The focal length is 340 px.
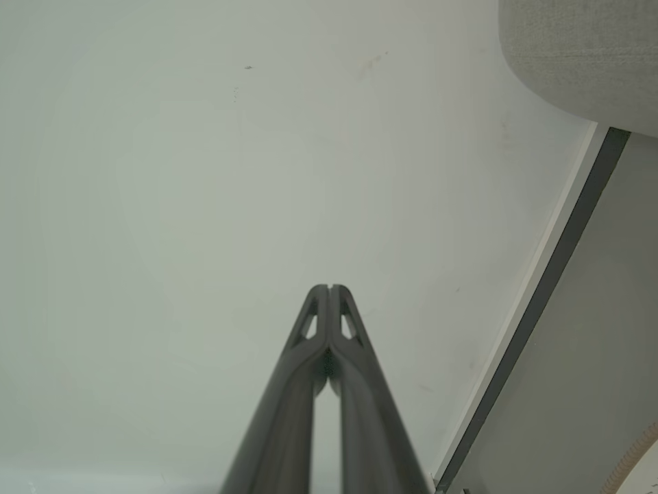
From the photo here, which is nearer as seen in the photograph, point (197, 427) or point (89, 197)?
point (89, 197)

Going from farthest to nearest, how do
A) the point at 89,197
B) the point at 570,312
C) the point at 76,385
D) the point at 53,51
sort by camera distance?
the point at 76,385 > the point at 570,312 > the point at 89,197 > the point at 53,51

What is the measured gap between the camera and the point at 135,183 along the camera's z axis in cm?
52.9

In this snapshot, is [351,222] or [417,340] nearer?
[351,222]

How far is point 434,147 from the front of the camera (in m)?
0.526

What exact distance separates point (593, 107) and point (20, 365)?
103.2 cm

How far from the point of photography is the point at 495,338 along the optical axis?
2.309 feet

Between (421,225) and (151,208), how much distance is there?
1.484 feet

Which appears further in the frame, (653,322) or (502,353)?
(502,353)

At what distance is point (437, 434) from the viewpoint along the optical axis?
833 mm

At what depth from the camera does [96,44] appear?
0.449 meters

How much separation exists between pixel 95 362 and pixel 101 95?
53.1 centimetres

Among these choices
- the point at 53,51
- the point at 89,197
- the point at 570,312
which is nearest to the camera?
the point at 53,51

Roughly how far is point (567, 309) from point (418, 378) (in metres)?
0.338

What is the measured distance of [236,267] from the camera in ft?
1.969

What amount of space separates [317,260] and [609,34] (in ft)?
1.543

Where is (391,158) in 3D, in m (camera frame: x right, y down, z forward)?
(0.095, -0.137, 0.530)

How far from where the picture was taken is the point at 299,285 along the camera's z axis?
62.0 cm

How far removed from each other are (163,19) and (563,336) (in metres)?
0.829

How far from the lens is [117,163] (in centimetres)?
51.5

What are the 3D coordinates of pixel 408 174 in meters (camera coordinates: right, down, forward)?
(0.124, -0.116, 0.543)

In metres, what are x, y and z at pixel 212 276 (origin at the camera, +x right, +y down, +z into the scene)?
(-0.216, 0.054, 0.606)

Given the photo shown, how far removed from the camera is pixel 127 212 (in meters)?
0.548
